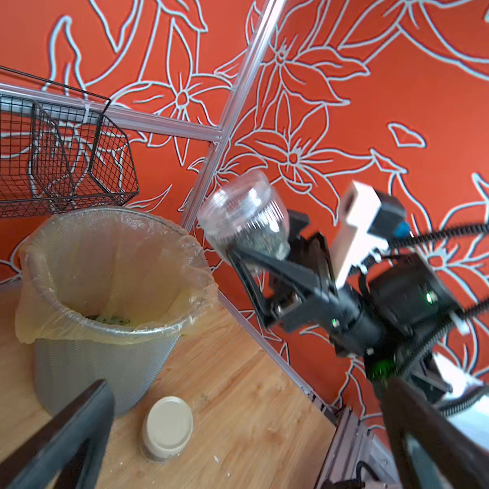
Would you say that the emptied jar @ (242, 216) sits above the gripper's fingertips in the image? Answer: Yes.
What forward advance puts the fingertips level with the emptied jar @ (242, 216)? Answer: 154 mm or so.
